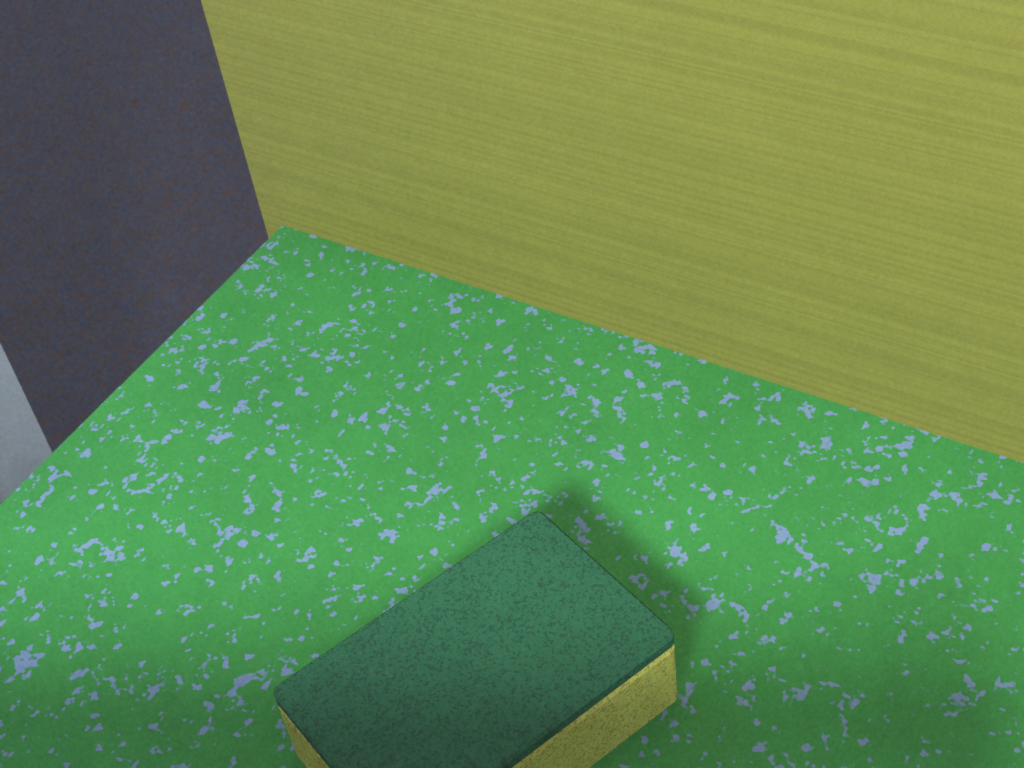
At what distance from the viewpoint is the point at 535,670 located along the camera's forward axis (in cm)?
49.8

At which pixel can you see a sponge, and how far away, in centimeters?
(490, 667), 50.0 centimeters

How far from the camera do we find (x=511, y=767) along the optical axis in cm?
47.9

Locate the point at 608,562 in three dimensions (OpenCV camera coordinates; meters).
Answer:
(0.036, 0.067, 0.575)

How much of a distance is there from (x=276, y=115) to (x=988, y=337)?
32.6 centimetres

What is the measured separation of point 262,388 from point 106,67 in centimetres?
163.2

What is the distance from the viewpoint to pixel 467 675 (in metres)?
0.499

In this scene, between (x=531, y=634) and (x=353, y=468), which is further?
(x=353, y=468)

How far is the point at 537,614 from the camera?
51.3cm

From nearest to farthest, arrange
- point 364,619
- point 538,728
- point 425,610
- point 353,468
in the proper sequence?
point 538,728 < point 425,610 < point 364,619 < point 353,468

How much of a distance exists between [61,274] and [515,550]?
1429 millimetres

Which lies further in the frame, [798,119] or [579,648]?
[798,119]

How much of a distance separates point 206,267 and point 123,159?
0.275 m

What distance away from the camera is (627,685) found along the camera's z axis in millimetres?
499

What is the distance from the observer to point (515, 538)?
0.537 meters

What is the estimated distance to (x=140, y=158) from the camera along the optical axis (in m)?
1.994

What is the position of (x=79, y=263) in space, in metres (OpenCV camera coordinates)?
(-0.525, -0.146, 1.852)

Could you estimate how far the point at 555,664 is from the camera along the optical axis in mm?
498
